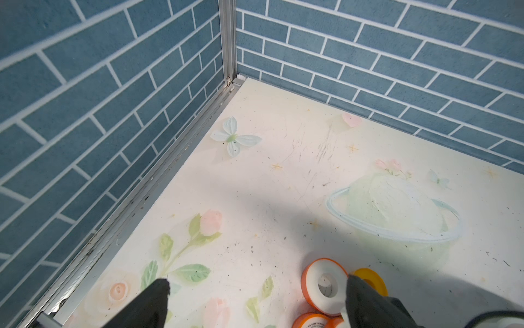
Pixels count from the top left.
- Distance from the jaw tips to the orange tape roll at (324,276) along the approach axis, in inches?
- Approximately 5.5 inches.
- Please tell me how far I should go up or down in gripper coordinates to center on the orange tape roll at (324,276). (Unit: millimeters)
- For the arm to point straight at the orange tape roll at (324,276), its up/down shift in the end effector's frame is 188 millimeters down.
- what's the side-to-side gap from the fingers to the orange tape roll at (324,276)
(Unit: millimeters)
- Roughly 114 millimeters to the right for the orange tape roll at (324,276).
